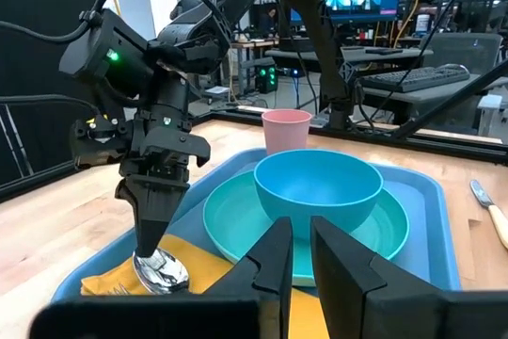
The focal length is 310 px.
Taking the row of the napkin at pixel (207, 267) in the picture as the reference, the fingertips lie above it.
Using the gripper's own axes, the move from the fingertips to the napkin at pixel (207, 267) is 7.8 centimetres left, 15.3 centimetres down and 17.7 centimetres forward.
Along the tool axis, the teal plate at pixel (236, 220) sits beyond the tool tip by 26.9 centimetres.
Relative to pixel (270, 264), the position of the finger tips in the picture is higher.
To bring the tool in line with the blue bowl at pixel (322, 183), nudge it right.
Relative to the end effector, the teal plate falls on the left.
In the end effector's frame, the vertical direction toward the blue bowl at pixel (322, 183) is down.
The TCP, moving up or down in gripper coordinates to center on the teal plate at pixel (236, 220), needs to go 14.6 centimetres down.
